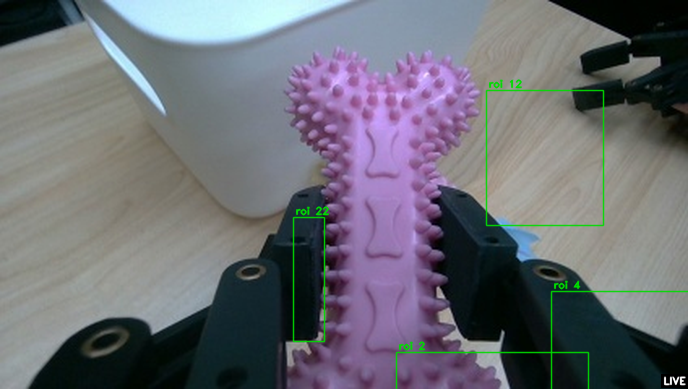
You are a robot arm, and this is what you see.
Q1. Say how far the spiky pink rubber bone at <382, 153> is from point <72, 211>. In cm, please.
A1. Approximately 25.5 centimeters.

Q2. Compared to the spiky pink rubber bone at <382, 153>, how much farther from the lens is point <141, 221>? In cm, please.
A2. 15.7 centimeters.

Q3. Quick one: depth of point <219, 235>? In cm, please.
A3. Maybe 24.6 centimeters.

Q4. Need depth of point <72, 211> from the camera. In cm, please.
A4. 24.6 centimeters.

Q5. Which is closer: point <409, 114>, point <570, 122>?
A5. Point <409, 114> is nearer the lens.

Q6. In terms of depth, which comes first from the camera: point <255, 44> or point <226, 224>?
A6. Point <255, 44>, by the look of it.

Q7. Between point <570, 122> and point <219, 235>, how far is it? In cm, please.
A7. Around 33.6 centimeters, point to point.

